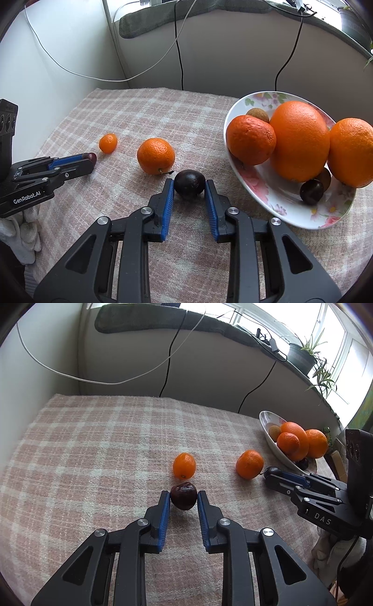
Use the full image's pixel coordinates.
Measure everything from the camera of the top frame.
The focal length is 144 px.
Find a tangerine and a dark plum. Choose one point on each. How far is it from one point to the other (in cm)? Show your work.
Tangerine: pixel (155, 155), depth ~ 12.6 cm
Dark plum: pixel (189, 180), depth ~ 11.6 cm
Difference across the image ~ 3.6 cm
Depth difference = 12.6 - 11.6 = 1.0 cm
Distance = sqrt(difference across the image**2 + depth difference**2) = sqrt(3.6**2 + 1.0**2) = 3.7 cm
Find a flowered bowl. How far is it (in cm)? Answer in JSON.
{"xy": [260, 189], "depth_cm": 9.6}
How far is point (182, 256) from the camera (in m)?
0.093
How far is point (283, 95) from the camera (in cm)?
16.2
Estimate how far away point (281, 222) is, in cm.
6.1
